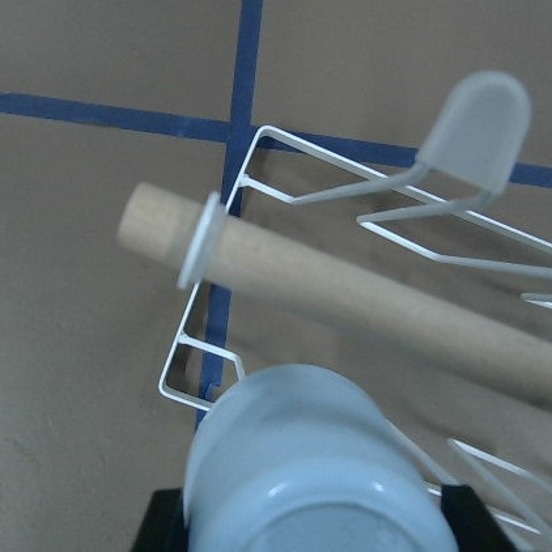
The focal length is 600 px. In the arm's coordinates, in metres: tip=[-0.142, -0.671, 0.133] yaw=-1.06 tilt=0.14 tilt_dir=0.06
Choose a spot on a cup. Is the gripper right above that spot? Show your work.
Cup: at (309, 485)
Going straight down, the gripper lands at: (311, 520)
Error right in the image: about -0.003 m
Error up in the image: about 0.017 m
Image right, in the arm's axes = (cos(yaw), sin(yaw)) = (cos(-1.06), sin(-1.06)) = (0.489, -0.872)
Image up, in the arm's axes = (-sin(yaw), cos(yaw)) = (0.872, 0.489)
Move = error right * image right + error up * image up = -0.003 * (0.489, -0.872) + 0.017 * (0.872, 0.489) = (0.013, 0.011) m
Target = tip + move = (-0.142, -0.671) + (0.013, 0.011) = (-0.129, -0.660) m
Distance to move = sqrt(0.013^2 + 0.011^2) = 0.017 m
Lined up (within 0.02 m)? 0.017 < 0.02, so yes
